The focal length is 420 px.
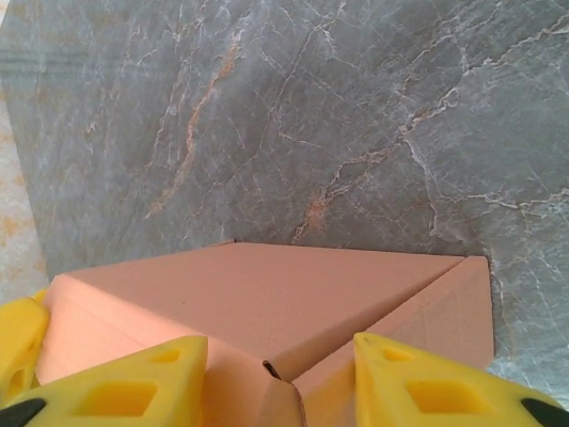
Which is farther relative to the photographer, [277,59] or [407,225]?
[277,59]

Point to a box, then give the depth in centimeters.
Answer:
(255, 301), 12.3 centimeters

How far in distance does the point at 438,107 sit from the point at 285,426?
0.405 feet

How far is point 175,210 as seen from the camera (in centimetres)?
30.6

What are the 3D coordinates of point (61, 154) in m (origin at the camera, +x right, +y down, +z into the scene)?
(-0.253, -0.067, 0.466)

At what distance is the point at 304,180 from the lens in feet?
0.69

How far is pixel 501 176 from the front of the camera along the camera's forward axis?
0.473 feet

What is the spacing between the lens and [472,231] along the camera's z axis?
0.509 feet

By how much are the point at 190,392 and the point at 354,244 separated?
0.428 ft

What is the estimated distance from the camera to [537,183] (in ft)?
0.45

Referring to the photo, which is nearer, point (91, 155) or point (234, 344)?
point (234, 344)

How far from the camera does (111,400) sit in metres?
0.07

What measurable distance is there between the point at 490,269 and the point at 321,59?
113mm

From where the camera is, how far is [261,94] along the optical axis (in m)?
0.22

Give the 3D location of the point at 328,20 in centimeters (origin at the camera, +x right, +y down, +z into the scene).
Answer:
(1.9, -8.5, 18.0)

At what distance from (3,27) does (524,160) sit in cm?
65.2

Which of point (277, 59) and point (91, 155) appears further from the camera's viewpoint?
point (91, 155)

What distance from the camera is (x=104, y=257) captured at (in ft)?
1.40
